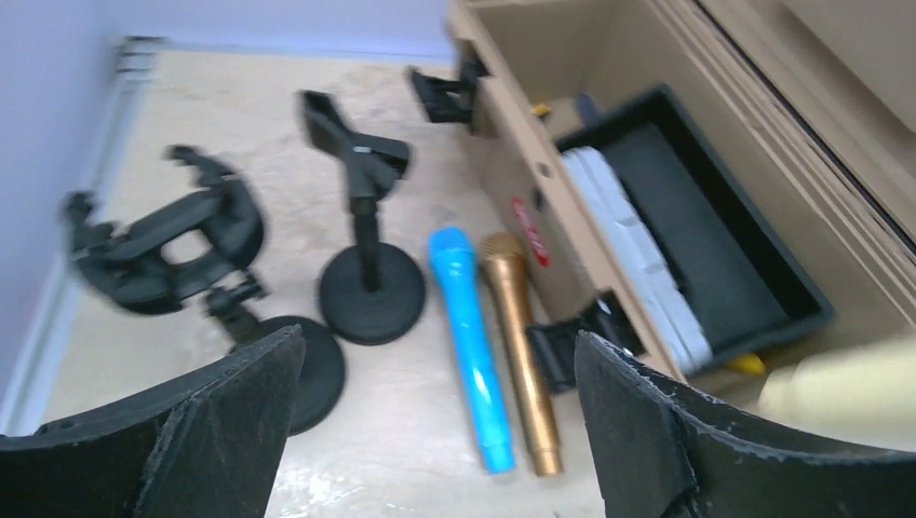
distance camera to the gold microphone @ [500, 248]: 46.9 centimetres
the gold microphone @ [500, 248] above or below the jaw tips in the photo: above
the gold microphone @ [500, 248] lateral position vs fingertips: right 4.4 centimetres
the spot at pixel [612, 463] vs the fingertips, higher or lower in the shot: lower
